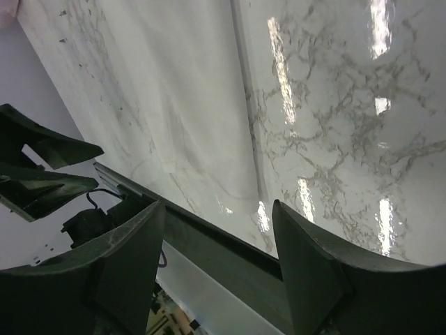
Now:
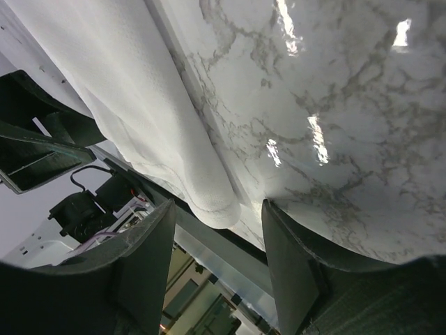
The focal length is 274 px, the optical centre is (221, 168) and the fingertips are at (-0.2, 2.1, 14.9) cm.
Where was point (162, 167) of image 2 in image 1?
[200, 173]
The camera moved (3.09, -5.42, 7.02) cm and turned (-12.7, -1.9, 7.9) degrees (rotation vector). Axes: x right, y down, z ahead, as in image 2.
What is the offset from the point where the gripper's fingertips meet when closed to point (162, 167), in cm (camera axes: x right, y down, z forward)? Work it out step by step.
Same point in image 1: (200, 173)
Lens distortion: small
Corrected for the turn = (200, 173) rotated by (12.7, 1.9, -7.9) degrees = (205, 114)
Disparity in y = 114 - 167 = -53 px
Pixels from centre = 114 - 168 = -54 px
Depth = (focal length * move down - pixels from centre * move ahead) / disparity = (274 * (-5.42) - (-54) * 7.02) / (-53) = (-1485.08 - (-379.08)) / (-53) = -1106 / (-53) = 20.9 cm
Right of the camera = (x - centre x) * depth / focal length = (162 - 221) * 20.9 / 274 = -4.5 cm
Down from the camera = (y - centre y) * depth / focal length = (167 - 168) * 20.9 / 274 = -0.1 cm
Offset = (right, down, depth) - fingertips = (-4.5, -0.1, 20.9) - (-0.2, 2.1, 14.9) = (-4.3, -2.2, 6.0) cm
Would closing now pinch that exact spot? no
